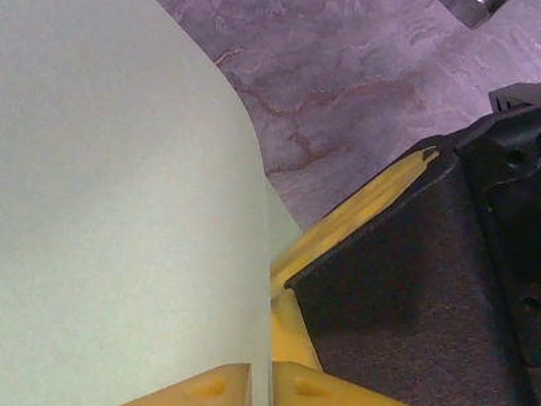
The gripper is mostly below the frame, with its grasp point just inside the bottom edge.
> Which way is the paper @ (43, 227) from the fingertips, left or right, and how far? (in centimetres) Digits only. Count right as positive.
-4.7
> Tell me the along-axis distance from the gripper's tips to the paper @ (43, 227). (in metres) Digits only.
0.031
